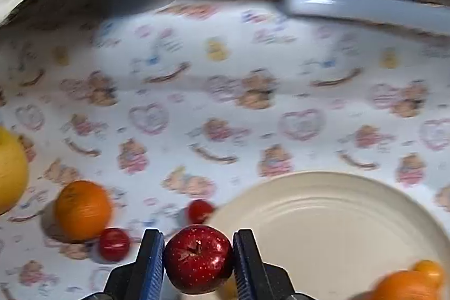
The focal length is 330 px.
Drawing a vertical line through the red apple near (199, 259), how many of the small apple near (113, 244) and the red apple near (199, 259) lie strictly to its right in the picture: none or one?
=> None.
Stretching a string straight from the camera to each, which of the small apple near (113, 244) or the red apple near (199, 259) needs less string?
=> The red apple.
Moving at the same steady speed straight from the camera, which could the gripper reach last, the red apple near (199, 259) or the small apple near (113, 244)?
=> The small apple.
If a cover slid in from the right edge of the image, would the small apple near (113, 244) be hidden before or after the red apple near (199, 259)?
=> After.
